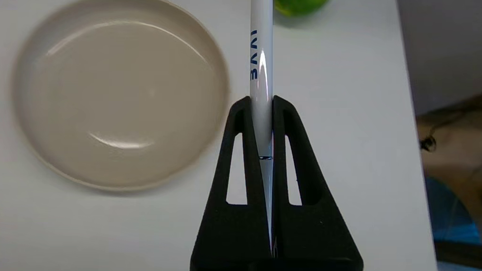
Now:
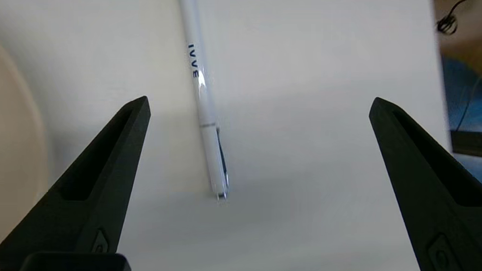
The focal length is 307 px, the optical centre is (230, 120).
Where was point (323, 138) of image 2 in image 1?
[342, 163]
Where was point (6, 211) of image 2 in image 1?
[144, 158]
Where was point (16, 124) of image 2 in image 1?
[164, 109]
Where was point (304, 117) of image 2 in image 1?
[331, 147]
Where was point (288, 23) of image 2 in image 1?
[325, 91]
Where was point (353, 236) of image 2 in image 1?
[358, 237]
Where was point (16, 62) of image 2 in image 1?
[173, 77]
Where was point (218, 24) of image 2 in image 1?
[286, 83]
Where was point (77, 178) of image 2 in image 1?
on the gripper
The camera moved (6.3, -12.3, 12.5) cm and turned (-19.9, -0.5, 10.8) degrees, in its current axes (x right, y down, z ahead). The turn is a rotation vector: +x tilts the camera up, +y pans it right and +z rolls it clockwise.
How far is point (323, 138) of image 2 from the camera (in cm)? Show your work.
Match in image 1: (342, 163)
Lens distortion: small
With the camera's turn undone = (342, 163) rotated by (19.9, 0.5, -10.8) degrees = (344, 33)
Parallax in y = 33 - 138 = -105 px
Pixels from centre = 33 - 120 = -87 px
Depth = (focal length * move down - pixels from centre * move ahead) / parallax = (307 * (-12.3) - (-87) * 12.5) / (-105) = (-3776.1 - (-1087.5)) / (-105) = -2688.6 / (-105) = 25.6 cm
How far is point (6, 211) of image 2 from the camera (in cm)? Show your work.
Match in image 1: (144, 158)
Lens distortion: small
With the camera's turn undone = (144, 158) rotated by (19.9, 0.5, -10.8) degrees = (145, 66)
Parallax in y = 66 - 211 = -145 px
Pixels from centre = 66 - 120 = -54 px
Depth = (focal length * move down - pixels from centre * move ahead) / parallax = (307 * (-12.3) - (-54) * 12.5) / (-145) = (-3776.1 - (-675)) / (-145) = -3101.1 / (-145) = 21.4 cm
